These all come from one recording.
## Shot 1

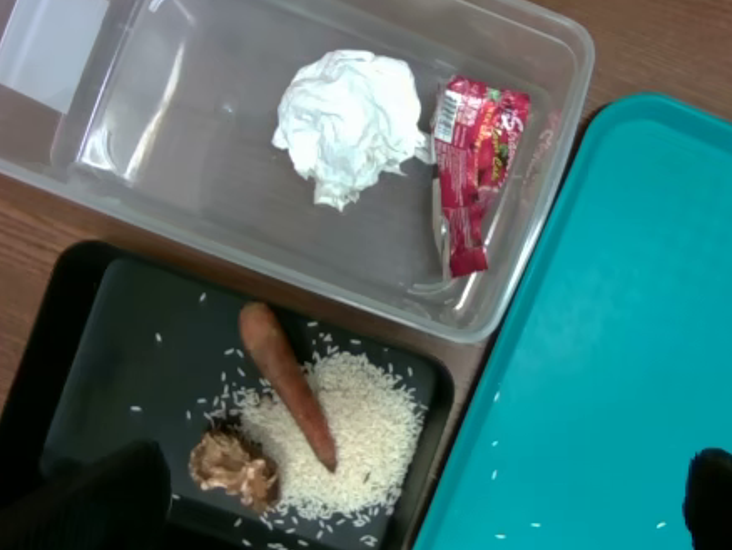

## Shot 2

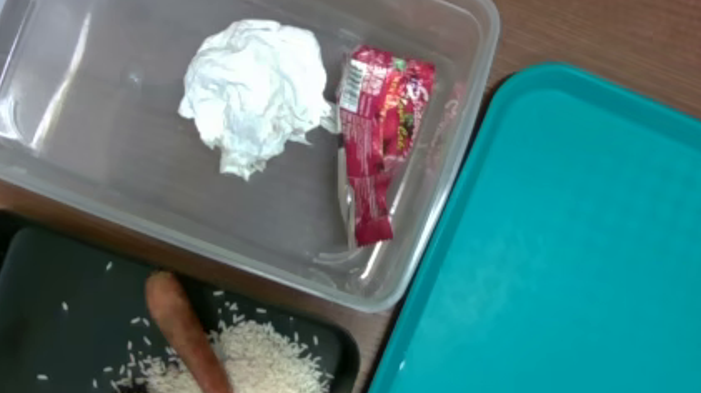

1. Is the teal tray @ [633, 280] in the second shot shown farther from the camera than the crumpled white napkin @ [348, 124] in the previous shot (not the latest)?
yes
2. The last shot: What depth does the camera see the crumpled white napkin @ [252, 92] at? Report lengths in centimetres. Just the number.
33.3
